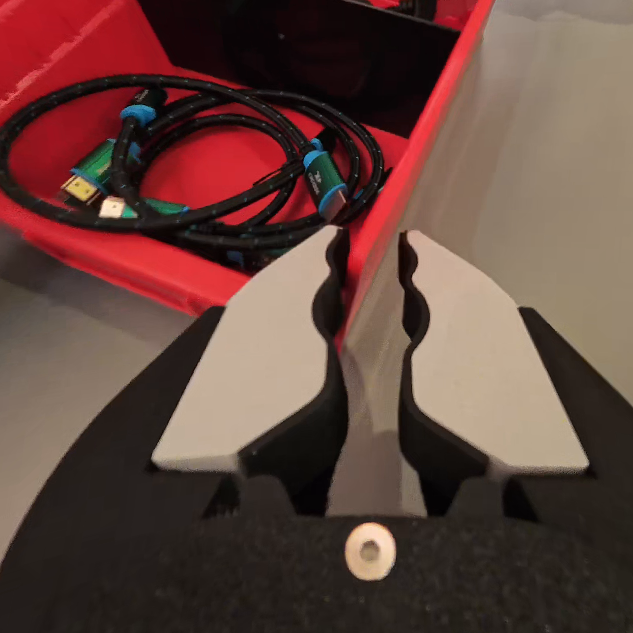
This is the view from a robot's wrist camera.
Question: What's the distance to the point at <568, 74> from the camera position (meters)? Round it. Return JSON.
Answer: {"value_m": 0.25}

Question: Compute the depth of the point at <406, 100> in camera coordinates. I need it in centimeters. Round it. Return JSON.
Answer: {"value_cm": 21}

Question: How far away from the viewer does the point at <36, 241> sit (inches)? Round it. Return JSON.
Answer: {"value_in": 8}

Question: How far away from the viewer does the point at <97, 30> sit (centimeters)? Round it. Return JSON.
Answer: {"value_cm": 22}

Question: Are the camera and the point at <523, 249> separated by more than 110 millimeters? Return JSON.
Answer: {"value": true}

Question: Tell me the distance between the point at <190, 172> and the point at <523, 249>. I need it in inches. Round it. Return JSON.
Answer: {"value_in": 8}

